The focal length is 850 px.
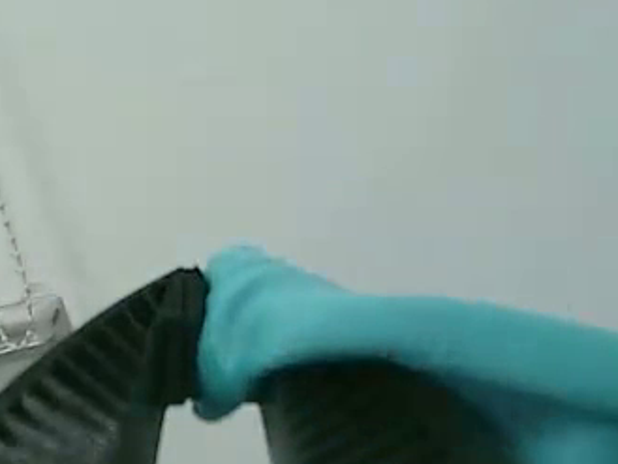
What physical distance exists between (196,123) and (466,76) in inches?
7.15

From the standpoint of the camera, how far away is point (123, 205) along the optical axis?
23.35 inches

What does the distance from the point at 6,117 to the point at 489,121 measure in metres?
0.333

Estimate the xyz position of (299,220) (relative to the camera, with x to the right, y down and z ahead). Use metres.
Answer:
(-0.006, -0.008, 0.589)

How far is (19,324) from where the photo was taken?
23.64 inches

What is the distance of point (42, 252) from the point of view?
607mm

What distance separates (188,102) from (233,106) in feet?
0.103

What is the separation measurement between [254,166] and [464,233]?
0.148 m

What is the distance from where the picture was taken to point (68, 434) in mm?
98

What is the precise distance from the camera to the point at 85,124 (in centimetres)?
58.4

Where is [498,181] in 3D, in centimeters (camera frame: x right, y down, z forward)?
(12.4, -3.4, 57.0)

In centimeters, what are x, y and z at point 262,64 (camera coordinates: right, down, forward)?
(-3.1, -11.1, 56.1)

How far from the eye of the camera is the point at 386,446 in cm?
9.9

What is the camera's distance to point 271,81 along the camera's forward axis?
563mm

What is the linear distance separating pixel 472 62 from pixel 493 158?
0.064m

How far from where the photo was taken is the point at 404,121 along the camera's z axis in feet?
1.847

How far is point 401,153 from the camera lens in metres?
0.570

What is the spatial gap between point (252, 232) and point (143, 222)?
0.252 ft
